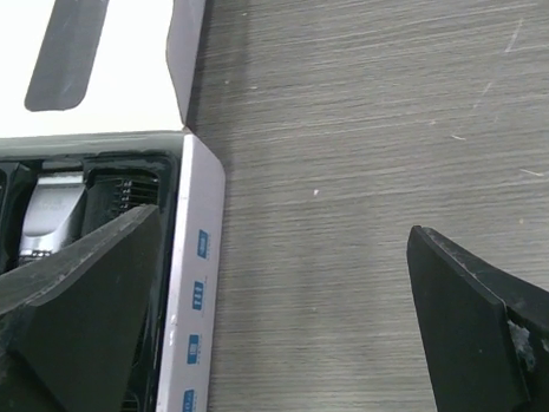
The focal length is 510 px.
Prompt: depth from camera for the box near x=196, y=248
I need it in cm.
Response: 29.5 centimeters.

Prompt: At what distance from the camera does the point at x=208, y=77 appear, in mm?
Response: 374 millimeters.

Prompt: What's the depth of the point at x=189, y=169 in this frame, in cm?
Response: 29.2 centimeters.

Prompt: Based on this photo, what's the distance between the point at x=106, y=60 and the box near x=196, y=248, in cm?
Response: 13.8 centimeters.

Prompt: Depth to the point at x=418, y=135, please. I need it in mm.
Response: 323 millimeters.

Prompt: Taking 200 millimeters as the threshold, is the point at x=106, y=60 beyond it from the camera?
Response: Yep.

